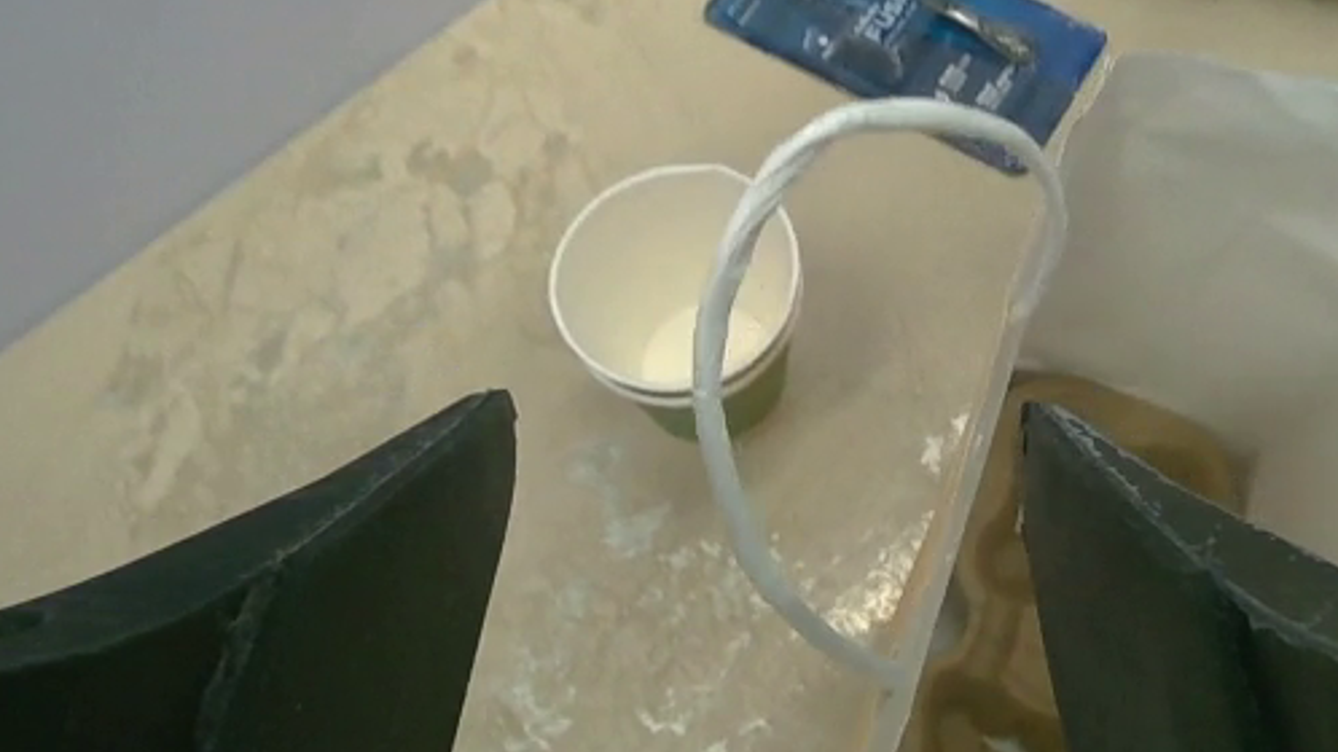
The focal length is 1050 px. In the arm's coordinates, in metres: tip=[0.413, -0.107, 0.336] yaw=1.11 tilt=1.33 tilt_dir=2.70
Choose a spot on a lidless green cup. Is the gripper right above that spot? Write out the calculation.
Lidless green cup: at (632, 261)
Going straight down, the gripper lands at: (854, 668)
Gap right in the image ~ -0.074 m
Gap up in the image ~ 0.129 m
Image right, in the arm's axes = (cos(yaw), sin(yaw)) = (cos(1.11), sin(1.11)) = (0.445, 0.896)
Image up, in the arm's axes = (-sin(yaw), cos(yaw)) = (-0.896, 0.445)
Move = gap right * image right + gap up * image up = -0.074 * (0.445, 0.896) + 0.129 * (-0.896, 0.445) = (-0.149, -0.009) m
Target = tip + move = (0.413, -0.107) + (-0.149, -0.009) = (0.264, -0.116) m
Length of the move = sqrt((-0.149)**2 + (-0.009)**2) = 0.149 m
Lined up (within 0.02 m)? 0.149 >= 0.02, so no
